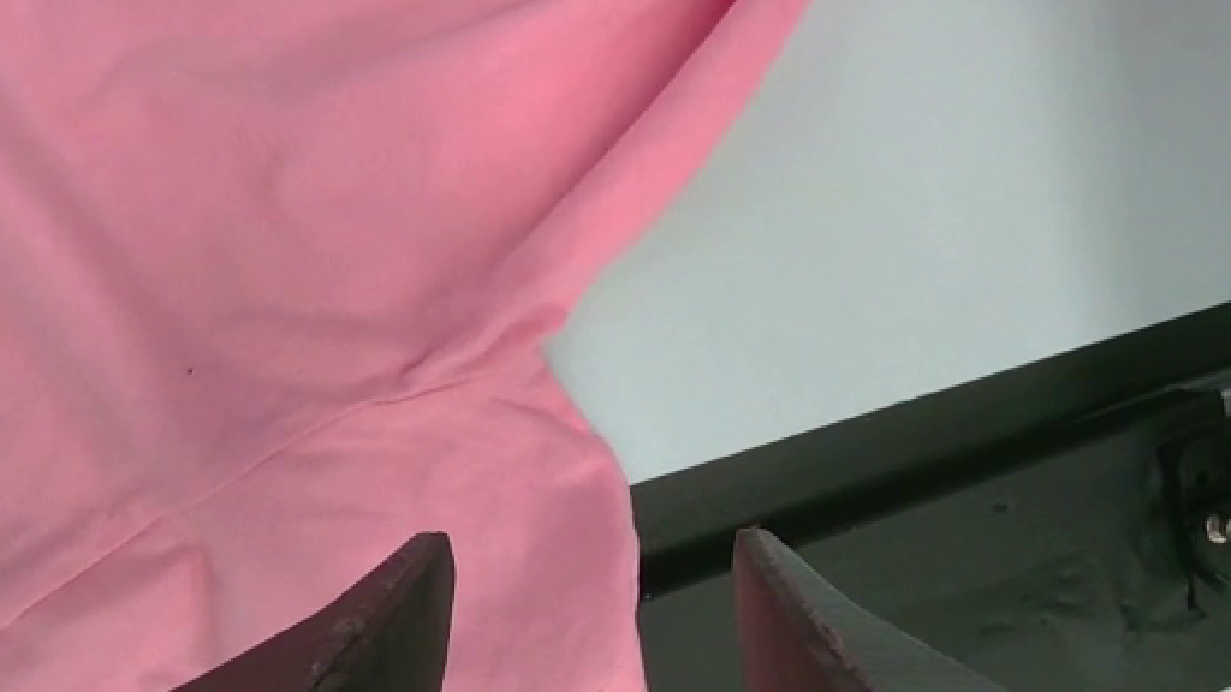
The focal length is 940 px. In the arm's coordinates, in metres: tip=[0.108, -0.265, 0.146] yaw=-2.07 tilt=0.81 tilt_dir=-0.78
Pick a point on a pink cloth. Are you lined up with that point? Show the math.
Pink cloth: at (232, 174)
Going straight down, the gripper lands at: (466, 448)
Offset right in the image ≈ -0.063 m
Offset up in the image ≈ 0.078 m
Image right, in the arm's axes = (cos(yaw), sin(yaw)) = (cos(-2.07), sin(-2.07)) = (-0.479, -0.878)
Image up, in the arm's axes = (-sin(yaw), cos(yaw)) = (0.878, -0.479)
Move = offset right · image right + offset up · image up = -0.063 · (-0.479, -0.878) + 0.078 · (0.878, -0.479) = (0.099, 0.018) m
New position = tip + move = (0.108, -0.265) + (0.099, 0.018) = (0.207, -0.247) m
Distance to move = √(0.099² + 0.018²) = 0.101 m
Lined up (within 0.02 m)? 0.101 ≥ 0.02, so no
